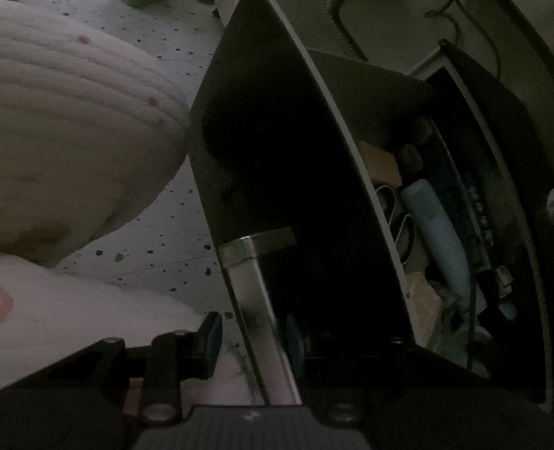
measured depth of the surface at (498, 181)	11 in
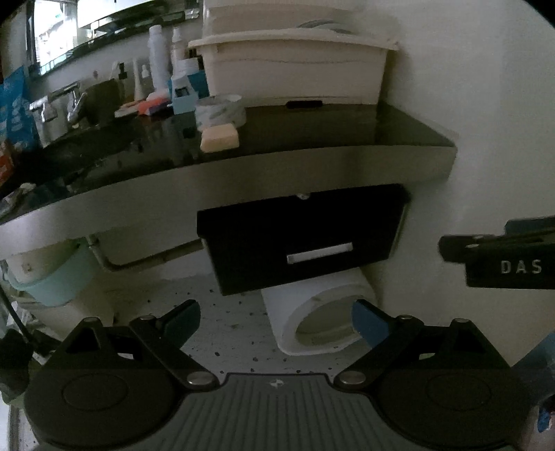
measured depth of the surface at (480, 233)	13 in
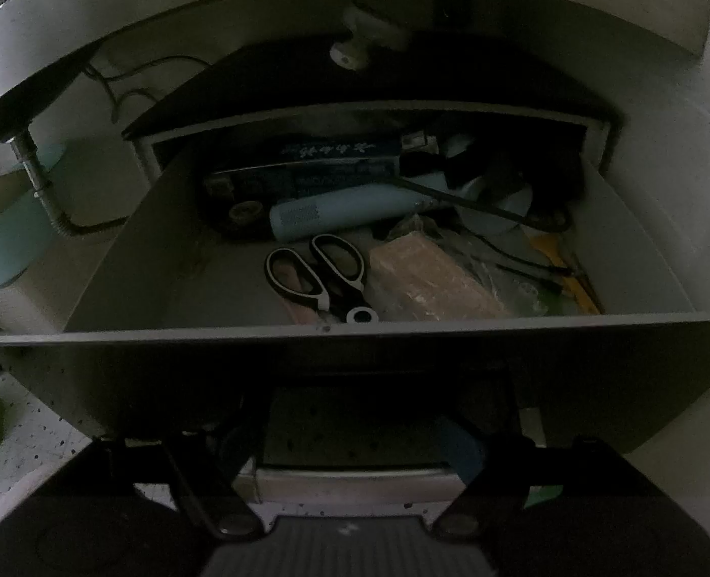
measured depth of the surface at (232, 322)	11 in
